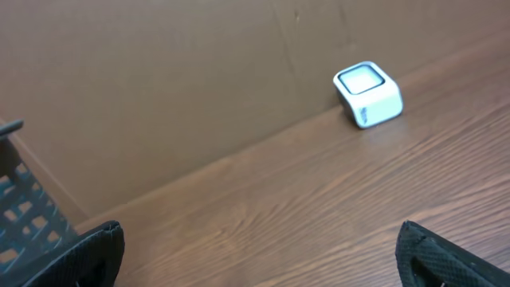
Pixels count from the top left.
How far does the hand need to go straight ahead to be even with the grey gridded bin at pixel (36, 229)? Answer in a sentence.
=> Moving straight along its axis, the tool tip reaches the level of the grey gridded bin at pixel (36, 229) after 107 millimeters.
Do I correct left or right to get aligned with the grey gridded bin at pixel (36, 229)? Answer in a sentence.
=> Measured against the claw, the grey gridded bin at pixel (36, 229) lies left.
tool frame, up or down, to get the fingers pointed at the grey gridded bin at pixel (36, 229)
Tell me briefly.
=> Move the gripper down.
